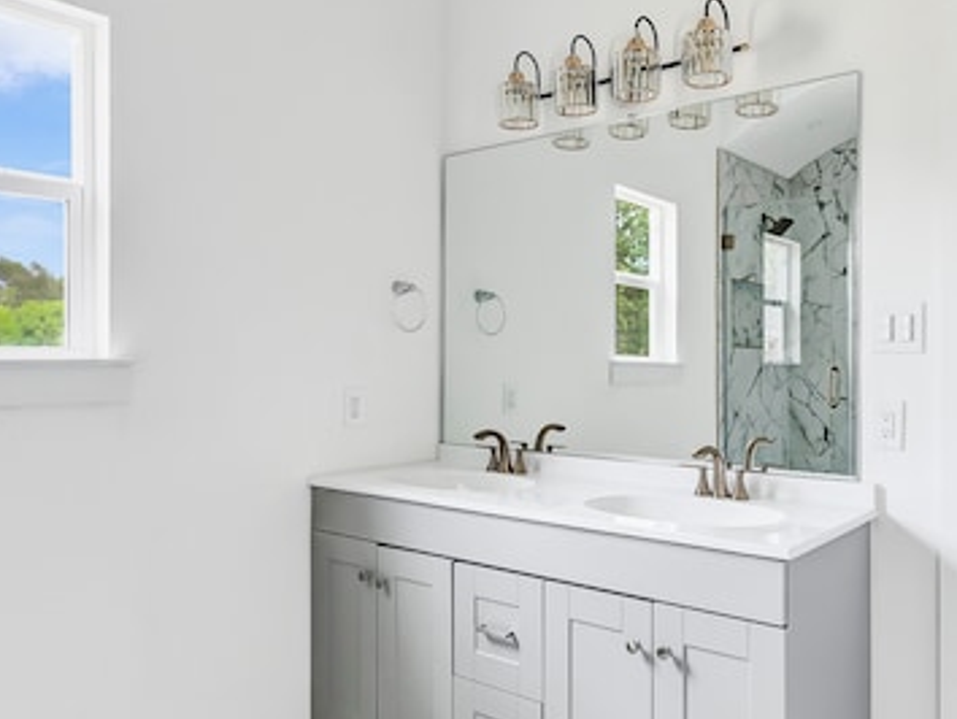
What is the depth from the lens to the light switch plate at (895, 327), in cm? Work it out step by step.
Opposite edges: (864, 327), (927, 327)
Actual size across the line of sight ≈ 15.1 cm
Size in pixels = 927 - 864 = 63 px
Focal length ≈ 870 px
Depth = focal length * actual size / size in pixels = 870 * 15.1 / 63 = 208.5 cm
